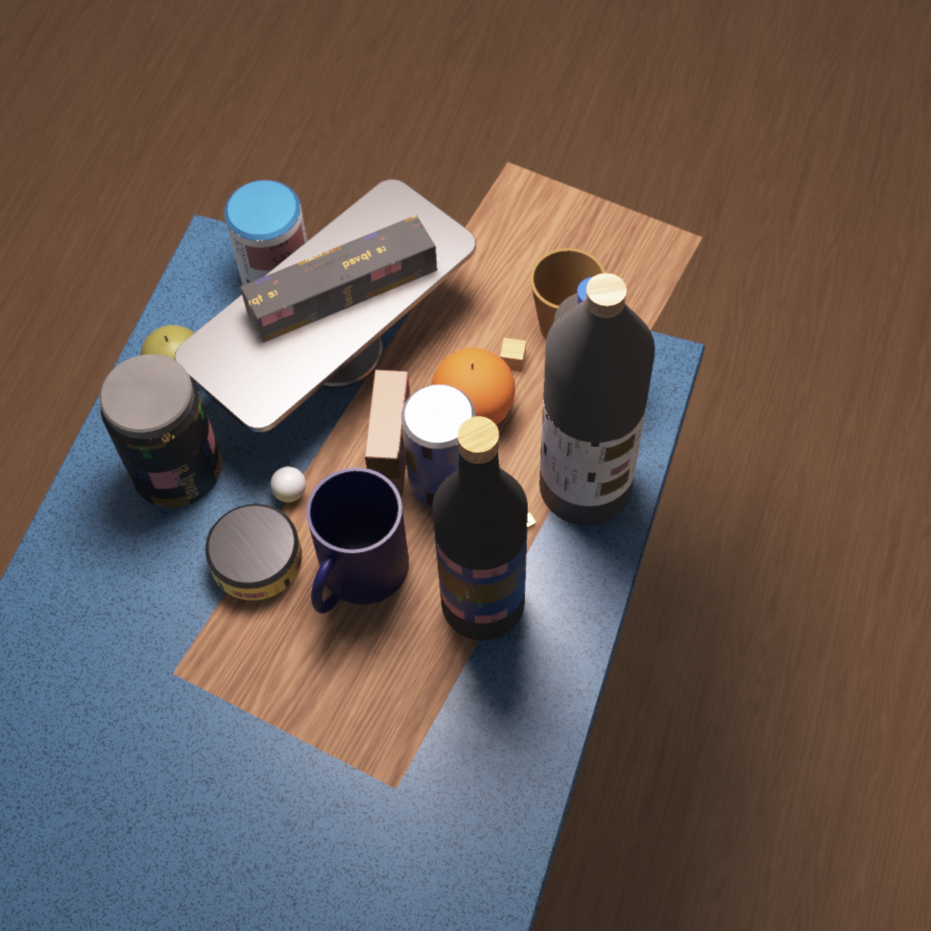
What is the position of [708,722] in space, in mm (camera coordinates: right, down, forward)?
(358, 379, 2100)

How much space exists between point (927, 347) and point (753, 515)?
17.73 inches

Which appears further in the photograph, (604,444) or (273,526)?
(273,526)

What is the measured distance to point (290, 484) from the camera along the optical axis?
1.32 m

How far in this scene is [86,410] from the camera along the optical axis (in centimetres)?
238.7

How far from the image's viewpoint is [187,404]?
4.068 feet

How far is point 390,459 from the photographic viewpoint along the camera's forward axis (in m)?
1.29

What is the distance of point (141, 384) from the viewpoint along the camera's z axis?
1248 millimetres

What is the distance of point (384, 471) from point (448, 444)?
0.318 ft

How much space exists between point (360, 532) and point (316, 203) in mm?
1383

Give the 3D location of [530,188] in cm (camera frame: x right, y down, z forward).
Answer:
(6.9, -29.6, 152.7)

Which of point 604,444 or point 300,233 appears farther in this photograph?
point 300,233

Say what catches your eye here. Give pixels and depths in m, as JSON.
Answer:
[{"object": "bottle", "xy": [594, 404], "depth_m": 1.142}, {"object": "ball", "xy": [288, 484], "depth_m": 1.323}]

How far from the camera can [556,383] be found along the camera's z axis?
1148 millimetres

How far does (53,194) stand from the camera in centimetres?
261.5

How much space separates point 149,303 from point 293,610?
0.38 metres

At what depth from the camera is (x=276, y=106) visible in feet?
8.88

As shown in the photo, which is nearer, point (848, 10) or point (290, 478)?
point (290, 478)
